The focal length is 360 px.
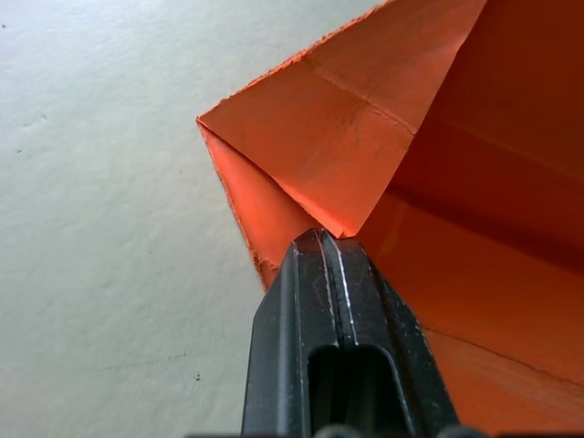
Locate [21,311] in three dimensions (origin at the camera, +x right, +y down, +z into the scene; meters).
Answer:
(-0.072, 0.025, 0.095)

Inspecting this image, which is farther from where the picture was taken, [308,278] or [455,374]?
[455,374]

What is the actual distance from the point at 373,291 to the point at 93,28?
0.157m

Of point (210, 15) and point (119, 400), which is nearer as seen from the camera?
point (119, 400)

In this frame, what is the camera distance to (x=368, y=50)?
0.093 m

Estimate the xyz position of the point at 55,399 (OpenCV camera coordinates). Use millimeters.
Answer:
(-57, 44, 86)

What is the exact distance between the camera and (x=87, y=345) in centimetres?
9.2

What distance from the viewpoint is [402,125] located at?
0.313 ft

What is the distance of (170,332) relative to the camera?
94mm

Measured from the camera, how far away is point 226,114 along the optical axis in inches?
4.59

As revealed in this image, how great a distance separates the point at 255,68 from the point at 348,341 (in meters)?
0.117

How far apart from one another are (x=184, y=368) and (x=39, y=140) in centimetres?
9.3

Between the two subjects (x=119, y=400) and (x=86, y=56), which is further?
(x=86, y=56)

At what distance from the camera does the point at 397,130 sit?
9.6 centimetres

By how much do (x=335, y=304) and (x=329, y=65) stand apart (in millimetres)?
65

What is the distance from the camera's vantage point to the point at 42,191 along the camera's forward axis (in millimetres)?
112

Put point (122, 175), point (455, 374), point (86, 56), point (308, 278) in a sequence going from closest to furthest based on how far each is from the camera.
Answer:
point (308, 278) < point (455, 374) < point (122, 175) < point (86, 56)

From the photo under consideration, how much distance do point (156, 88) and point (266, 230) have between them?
7.4 cm

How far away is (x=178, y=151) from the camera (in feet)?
0.398

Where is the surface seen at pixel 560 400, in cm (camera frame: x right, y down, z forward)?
(6.9, 4.7, 9.1)

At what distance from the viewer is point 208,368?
0.090 meters

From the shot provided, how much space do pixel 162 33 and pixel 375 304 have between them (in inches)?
5.60

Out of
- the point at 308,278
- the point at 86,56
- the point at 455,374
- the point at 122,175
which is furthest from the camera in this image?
the point at 86,56
